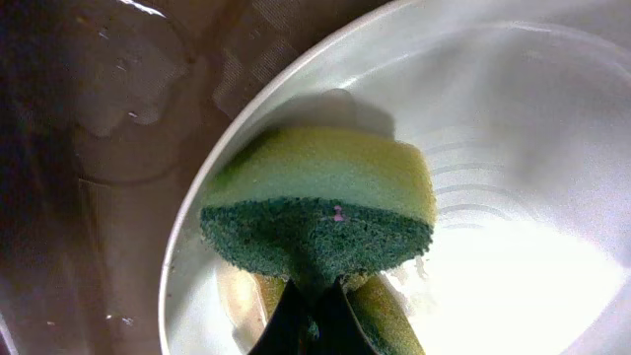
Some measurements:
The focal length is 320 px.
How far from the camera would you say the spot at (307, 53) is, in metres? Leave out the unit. 0.087
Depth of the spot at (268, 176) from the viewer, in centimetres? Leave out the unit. 7.8
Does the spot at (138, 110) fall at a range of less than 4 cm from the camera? No.
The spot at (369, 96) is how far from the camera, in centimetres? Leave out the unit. 9.1
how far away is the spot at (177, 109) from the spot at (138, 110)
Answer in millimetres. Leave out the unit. 10
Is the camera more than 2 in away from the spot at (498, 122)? Yes.
